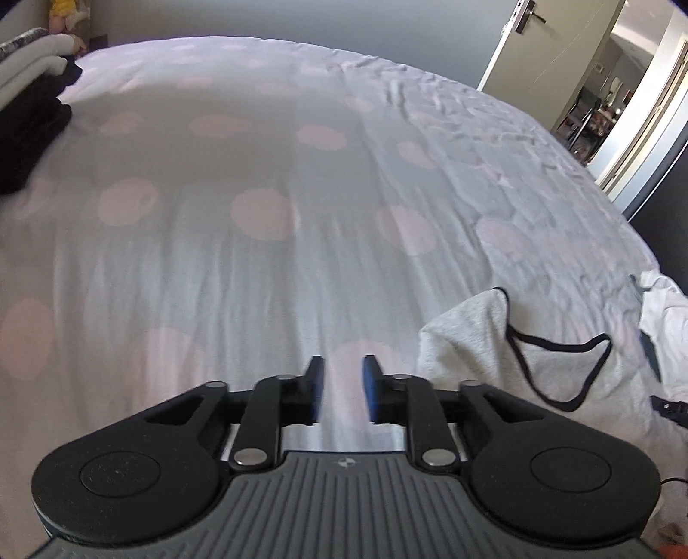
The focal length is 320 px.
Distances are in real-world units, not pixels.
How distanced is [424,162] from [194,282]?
0.37 m

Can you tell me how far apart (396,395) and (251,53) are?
863 millimetres

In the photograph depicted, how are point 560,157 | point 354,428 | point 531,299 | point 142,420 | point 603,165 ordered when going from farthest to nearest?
point 603,165, point 560,157, point 531,299, point 354,428, point 142,420

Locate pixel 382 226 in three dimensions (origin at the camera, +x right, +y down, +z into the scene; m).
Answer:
(0.039, -0.065, 0.338)

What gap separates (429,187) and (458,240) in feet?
0.32

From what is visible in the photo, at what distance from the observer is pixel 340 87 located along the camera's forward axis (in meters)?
0.58

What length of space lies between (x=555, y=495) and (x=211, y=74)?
71.2cm

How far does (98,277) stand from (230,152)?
218 mm

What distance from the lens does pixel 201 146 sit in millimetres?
343

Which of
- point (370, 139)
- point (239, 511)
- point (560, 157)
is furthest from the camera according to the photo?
point (560, 157)

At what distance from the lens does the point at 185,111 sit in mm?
387

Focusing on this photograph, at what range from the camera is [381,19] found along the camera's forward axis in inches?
50.16

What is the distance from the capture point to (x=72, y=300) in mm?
195

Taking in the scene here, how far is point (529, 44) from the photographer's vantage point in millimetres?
1264

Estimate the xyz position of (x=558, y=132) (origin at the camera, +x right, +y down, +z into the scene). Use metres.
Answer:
(2.950, -2.149, 3.351)

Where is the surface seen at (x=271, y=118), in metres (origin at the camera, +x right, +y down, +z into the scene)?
(-0.111, -0.252, 0.421)

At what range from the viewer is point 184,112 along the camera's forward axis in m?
0.38

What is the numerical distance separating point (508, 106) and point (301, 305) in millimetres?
1244

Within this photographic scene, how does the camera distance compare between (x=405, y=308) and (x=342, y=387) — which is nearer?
(x=342, y=387)

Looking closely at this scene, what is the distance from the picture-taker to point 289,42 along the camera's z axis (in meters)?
0.78

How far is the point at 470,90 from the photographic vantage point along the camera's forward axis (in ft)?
3.11

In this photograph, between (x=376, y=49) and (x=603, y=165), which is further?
(x=603, y=165)

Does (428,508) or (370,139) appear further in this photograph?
(370,139)
